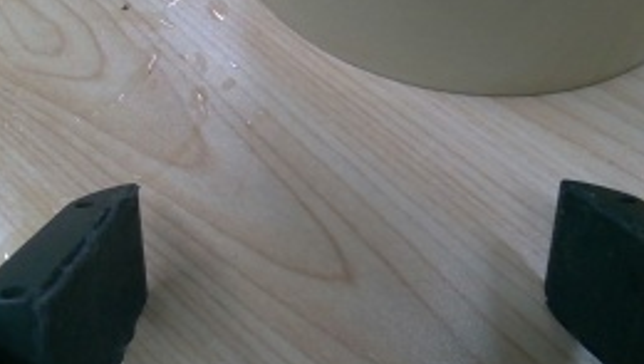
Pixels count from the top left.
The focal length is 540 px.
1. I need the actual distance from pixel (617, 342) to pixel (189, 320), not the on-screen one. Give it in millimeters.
about 69mm
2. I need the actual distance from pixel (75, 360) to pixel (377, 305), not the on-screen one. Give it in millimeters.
about 57mm
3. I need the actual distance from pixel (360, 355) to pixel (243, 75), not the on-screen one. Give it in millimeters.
about 69mm
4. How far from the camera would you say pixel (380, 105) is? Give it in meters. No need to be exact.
about 0.12m
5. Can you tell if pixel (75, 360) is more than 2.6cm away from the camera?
yes
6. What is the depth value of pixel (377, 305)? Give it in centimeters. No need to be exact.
about 10cm
